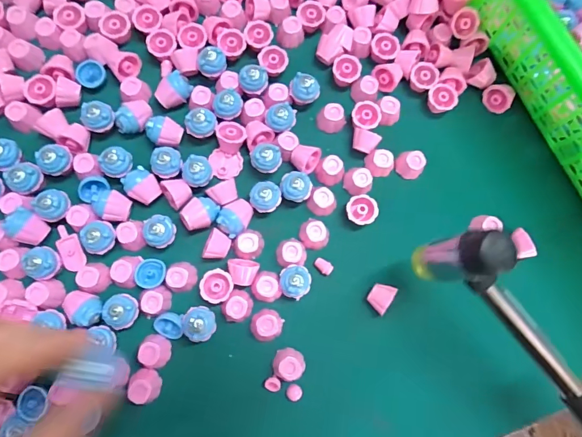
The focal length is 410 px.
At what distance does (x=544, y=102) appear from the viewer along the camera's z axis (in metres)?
0.281

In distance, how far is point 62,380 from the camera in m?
0.156

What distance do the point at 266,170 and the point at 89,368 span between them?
0.158 metres

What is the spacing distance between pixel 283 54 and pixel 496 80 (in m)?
0.164

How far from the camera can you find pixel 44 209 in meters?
0.252

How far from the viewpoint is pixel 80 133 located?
0.272m

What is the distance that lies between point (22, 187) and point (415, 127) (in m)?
0.272

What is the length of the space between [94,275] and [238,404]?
0.400 ft

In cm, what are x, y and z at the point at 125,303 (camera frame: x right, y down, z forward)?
(-10.0, 5.1, 24.6)

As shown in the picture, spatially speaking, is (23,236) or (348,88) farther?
(348,88)

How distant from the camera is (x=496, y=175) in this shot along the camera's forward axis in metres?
0.306

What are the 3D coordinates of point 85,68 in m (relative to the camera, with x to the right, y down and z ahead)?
(-0.144, -0.105, 0.286)

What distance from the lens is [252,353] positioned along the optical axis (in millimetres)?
267

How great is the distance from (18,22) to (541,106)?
0.373m

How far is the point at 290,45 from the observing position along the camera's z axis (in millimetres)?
306

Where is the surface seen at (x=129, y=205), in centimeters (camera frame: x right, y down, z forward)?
(-10.5, -0.9, 26.6)

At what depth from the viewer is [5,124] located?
0.283 meters

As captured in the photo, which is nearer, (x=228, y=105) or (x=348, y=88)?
(x=228, y=105)

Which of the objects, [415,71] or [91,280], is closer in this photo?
[91,280]

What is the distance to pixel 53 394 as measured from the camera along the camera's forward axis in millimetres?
154

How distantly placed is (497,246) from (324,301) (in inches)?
4.79
